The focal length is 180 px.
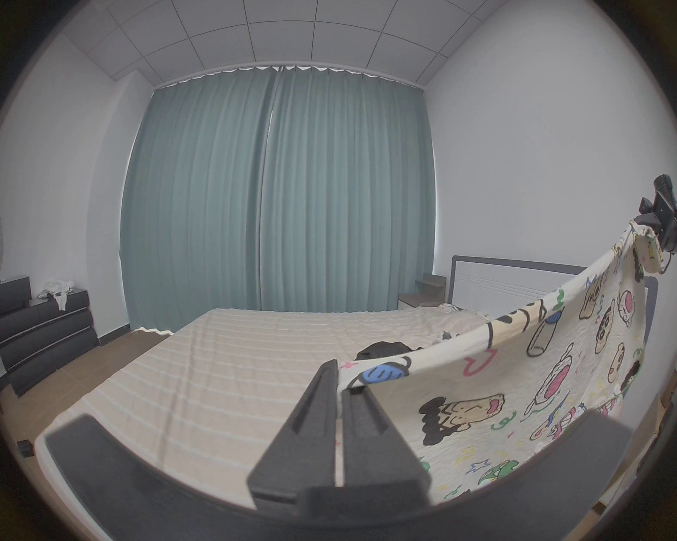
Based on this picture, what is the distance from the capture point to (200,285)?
1.398 metres

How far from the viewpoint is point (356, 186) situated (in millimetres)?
1530

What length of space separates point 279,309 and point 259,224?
743mm

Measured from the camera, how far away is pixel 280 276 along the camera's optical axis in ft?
4.902

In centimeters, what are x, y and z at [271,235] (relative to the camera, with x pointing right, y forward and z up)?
(-54.7, 144.4, 29.5)

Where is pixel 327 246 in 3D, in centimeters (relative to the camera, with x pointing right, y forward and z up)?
(-8.9, 154.5, 20.4)

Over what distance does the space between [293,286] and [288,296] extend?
0.096 meters

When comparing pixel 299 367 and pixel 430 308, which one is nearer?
pixel 299 367

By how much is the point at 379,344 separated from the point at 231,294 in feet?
4.347

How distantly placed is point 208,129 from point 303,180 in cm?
112.1

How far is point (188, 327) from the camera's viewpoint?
33.96 inches

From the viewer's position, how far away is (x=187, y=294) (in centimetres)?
138.5

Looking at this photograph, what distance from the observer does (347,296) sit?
1625 mm

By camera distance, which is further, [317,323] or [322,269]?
[322,269]

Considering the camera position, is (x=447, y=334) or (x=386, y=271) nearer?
(x=447, y=334)

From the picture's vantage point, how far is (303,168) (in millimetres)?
1424

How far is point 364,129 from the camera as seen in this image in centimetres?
147.7

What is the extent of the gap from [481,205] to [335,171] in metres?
1.227

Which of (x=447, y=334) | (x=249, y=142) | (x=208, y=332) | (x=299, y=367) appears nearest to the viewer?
(x=299, y=367)

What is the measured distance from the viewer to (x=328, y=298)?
159.3 centimetres

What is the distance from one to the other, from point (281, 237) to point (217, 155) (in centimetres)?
99.5

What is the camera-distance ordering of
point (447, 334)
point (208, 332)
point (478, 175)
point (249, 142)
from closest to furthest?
point (447, 334), point (208, 332), point (478, 175), point (249, 142)

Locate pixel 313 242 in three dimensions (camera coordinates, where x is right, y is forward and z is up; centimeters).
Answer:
(-20.4, 151.9, 23.5)
